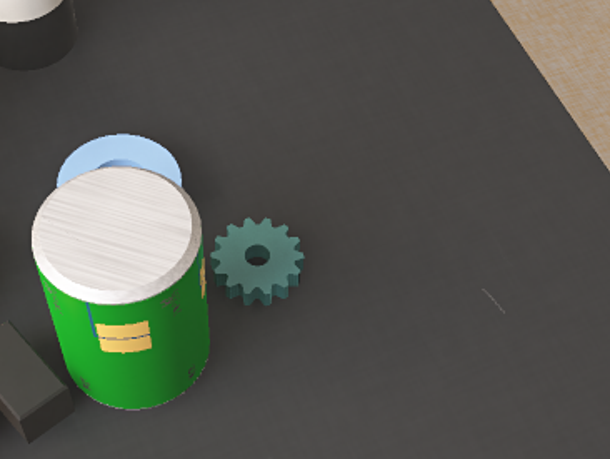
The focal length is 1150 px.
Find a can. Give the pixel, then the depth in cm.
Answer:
(125, 284), 49.5 cm

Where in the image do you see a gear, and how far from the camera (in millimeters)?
(250,276), 616 millimeters

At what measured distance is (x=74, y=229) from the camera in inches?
20.08

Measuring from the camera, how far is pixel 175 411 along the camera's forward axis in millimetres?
582

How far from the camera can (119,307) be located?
497mm

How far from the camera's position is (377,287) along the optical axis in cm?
62.8

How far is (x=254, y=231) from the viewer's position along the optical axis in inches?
24.90

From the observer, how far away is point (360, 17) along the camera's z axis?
0.745 metres

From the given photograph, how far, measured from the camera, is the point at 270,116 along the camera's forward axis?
0.695m

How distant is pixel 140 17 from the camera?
2.417 feet

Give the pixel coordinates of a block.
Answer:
(19, 381)
